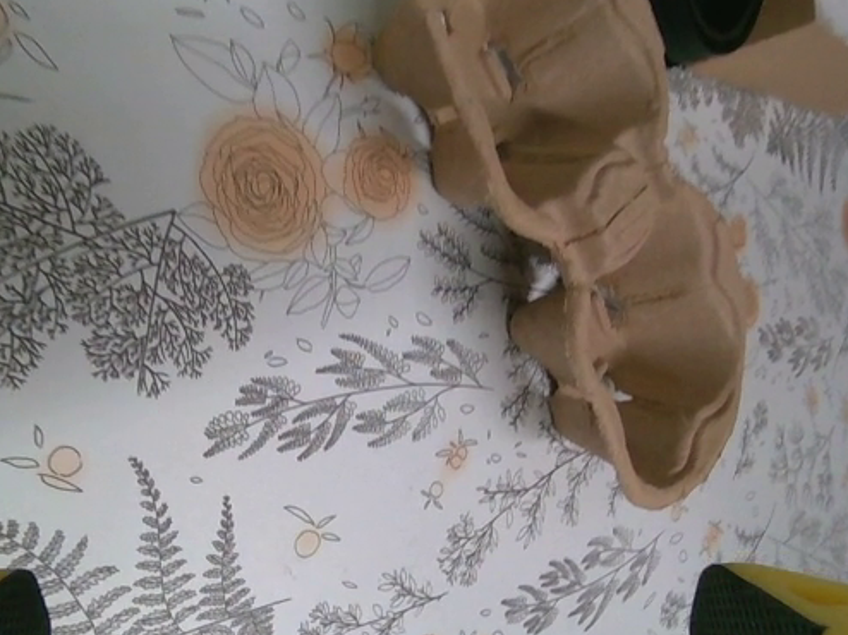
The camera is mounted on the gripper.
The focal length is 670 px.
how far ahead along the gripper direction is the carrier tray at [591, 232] roughly 5.3 in
